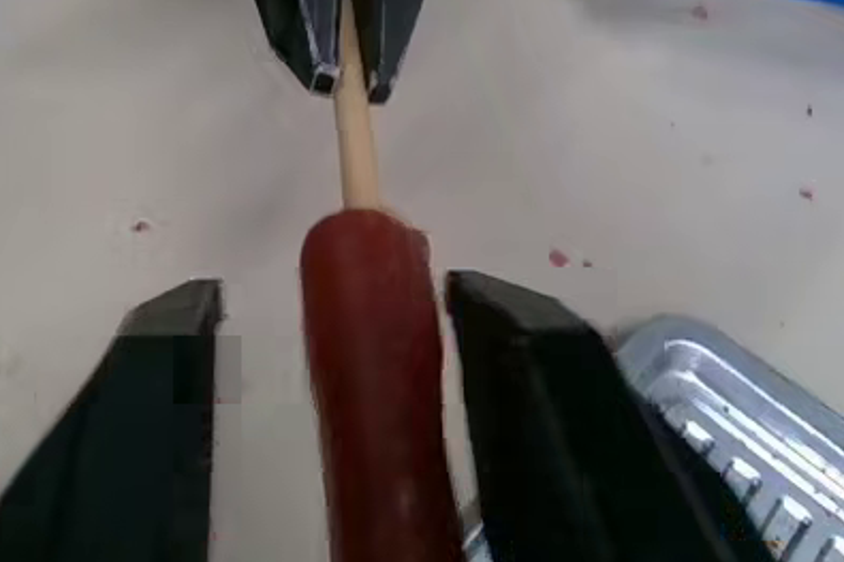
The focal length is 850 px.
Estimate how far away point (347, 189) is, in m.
0.118
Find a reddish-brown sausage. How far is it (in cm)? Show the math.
Position in the image: (374, 426)
Endpoints: (326, 487), (447, 474)
Size in the image = sqrt((447 - 326)^2 + (487 - 474)^2) = 122 px
Real size ≈ 1.3 cm
Distance from the camera = focal length * real size / size in the image = 850 * 1.3 / 122 = 9.1 cm
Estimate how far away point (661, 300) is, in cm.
20.7
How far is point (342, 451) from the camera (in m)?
0.091
